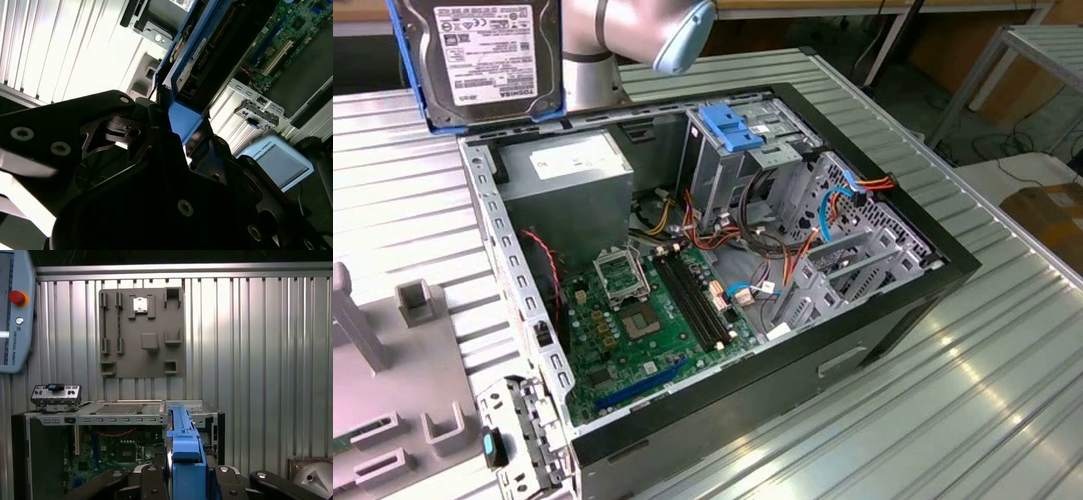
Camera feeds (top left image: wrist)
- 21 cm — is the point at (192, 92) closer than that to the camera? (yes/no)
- yes
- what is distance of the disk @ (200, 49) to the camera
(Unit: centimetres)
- 12.7 cm
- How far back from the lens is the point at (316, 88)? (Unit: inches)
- 13.8 in
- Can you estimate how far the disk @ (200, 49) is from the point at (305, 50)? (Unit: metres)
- 0.439 m
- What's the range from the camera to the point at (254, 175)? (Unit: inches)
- 4.4 in
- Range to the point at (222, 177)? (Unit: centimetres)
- 9.4 cm
